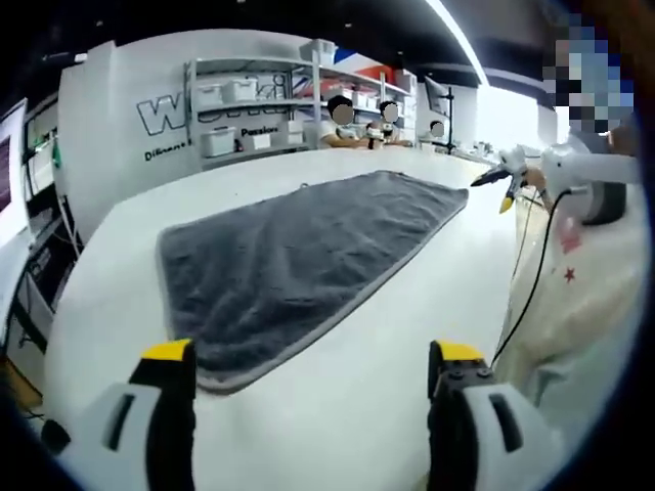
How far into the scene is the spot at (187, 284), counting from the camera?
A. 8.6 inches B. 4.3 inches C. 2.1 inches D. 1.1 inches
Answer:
A. 8.6 inches
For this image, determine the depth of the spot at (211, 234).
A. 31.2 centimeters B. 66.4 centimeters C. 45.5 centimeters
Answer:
A. 31.2 centimeters
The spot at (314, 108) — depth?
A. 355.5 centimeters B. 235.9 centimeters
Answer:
B. 235.9 centimeters
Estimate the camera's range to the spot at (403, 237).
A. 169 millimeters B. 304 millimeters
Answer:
B. 304 millimeters
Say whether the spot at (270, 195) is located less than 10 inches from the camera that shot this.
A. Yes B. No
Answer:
B. No
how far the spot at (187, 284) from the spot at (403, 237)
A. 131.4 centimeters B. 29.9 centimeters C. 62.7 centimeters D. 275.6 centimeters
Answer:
B. 29.9 centimeters
